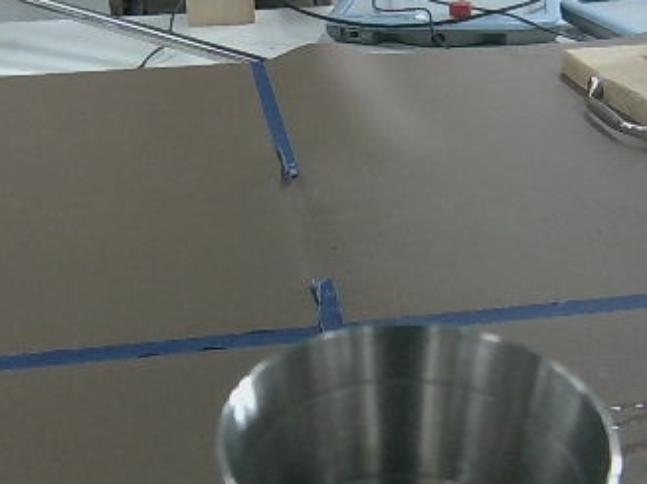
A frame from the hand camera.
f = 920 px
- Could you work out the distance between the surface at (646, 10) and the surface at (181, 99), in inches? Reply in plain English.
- Close to 29.9 inches.
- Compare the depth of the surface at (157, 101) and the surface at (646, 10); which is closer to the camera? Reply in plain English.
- It's the surface at (157, 101).
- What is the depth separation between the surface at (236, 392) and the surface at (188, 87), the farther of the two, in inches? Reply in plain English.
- Something like 18.7 inches.
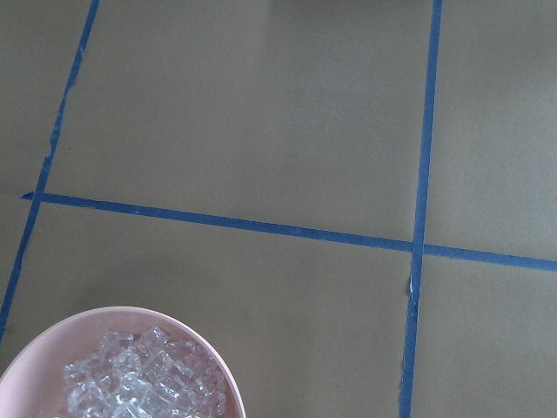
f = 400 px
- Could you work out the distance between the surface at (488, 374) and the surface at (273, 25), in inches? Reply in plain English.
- Close to 16.6 inches.
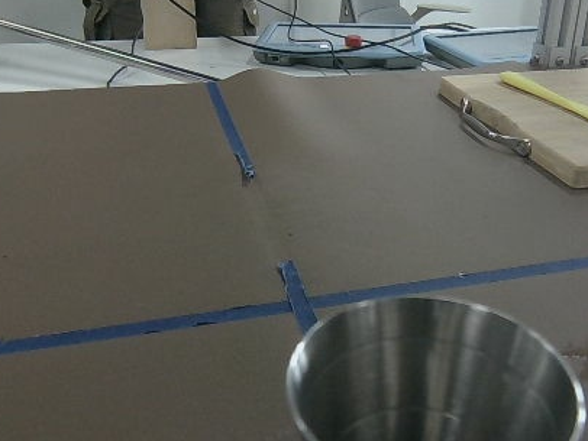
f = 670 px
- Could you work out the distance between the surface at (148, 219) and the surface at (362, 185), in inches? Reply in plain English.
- Close to 5.6 inches.
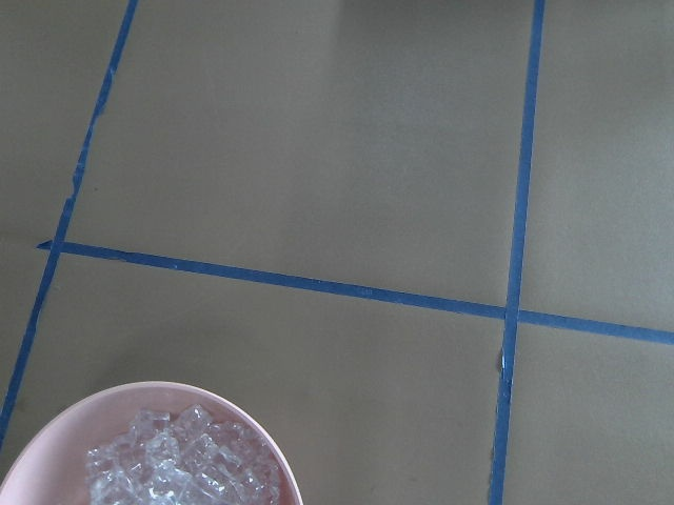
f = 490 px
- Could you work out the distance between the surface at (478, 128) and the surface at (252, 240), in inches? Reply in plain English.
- Close to 8.9 inches.
